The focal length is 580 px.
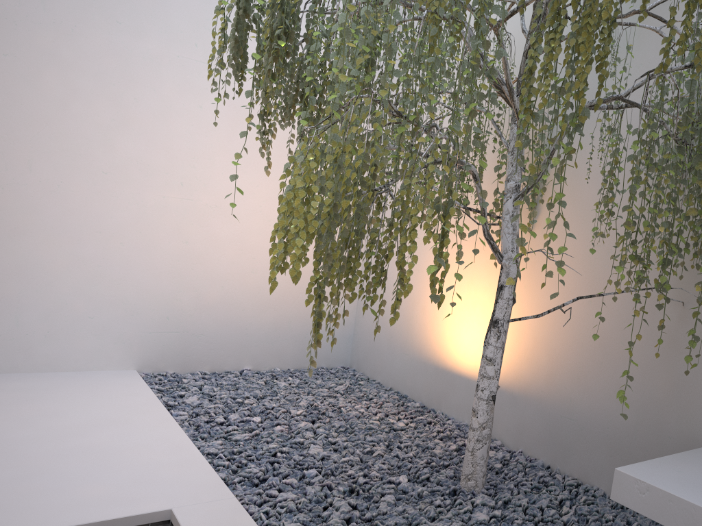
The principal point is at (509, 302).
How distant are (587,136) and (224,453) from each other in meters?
2.27

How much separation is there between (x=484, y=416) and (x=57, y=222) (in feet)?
9.26

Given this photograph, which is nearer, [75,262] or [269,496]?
[269,496]

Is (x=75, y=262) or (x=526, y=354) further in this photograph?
(x=75, y=262)

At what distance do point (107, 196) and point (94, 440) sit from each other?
1.70m

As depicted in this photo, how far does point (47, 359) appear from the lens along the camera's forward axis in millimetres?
3396

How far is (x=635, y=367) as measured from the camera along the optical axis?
8.63 ft

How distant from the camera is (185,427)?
2831 millimetres

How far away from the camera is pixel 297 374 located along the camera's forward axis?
165 inches

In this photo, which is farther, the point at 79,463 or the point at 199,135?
the point at 199,135

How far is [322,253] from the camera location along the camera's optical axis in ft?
5.47

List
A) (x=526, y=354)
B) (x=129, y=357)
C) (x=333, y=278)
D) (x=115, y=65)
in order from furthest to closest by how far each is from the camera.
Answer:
1. (x=129, y=357)
2. (x=115, y=65)
3. (x=526, y=354)
4. (x=333, y=278)

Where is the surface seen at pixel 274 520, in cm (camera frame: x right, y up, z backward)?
(-84, -78, -207)

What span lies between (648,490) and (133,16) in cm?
391

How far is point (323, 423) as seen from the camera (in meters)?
3.20

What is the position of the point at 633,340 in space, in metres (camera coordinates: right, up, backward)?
(0.56, -0.18, -2.65)

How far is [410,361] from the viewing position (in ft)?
13.2

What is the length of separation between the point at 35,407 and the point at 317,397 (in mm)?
1391

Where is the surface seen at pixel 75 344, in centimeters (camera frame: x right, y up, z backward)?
(-264, -25, -347)

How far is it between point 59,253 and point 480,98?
124 inches

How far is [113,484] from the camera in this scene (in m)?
2.12

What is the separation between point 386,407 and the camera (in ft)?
12.2

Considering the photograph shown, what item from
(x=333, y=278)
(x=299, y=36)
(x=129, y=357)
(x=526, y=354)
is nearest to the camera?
(x=333, y=278)
